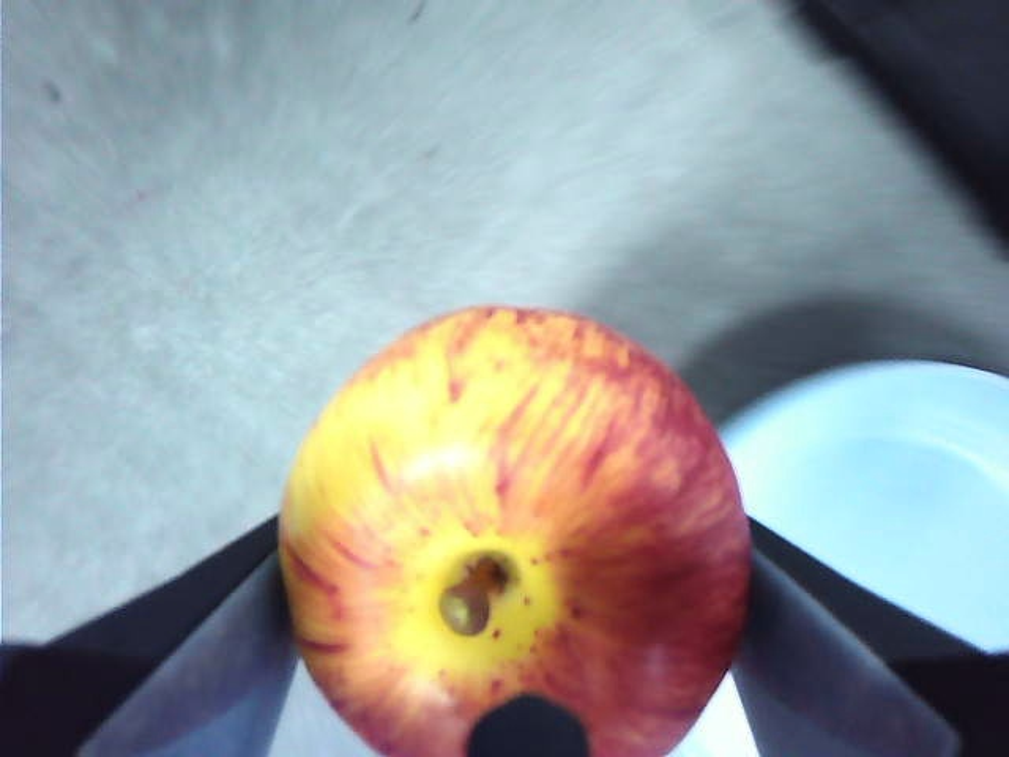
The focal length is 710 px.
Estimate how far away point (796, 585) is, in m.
0.10
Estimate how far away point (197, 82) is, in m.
0.23
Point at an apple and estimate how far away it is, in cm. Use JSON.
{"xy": [513, 519], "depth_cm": 8.9}
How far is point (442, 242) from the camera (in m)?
0.24
